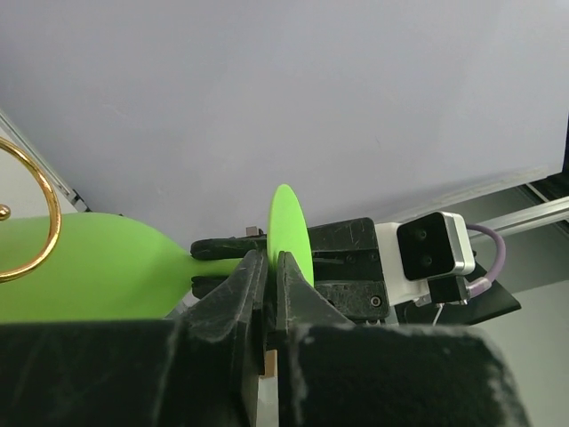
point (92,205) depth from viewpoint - 707 millimeters
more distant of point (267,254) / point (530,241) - point (530,241)
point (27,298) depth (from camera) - 158 millimeters
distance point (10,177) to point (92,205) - 210 millimeters
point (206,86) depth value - 601 millimeters
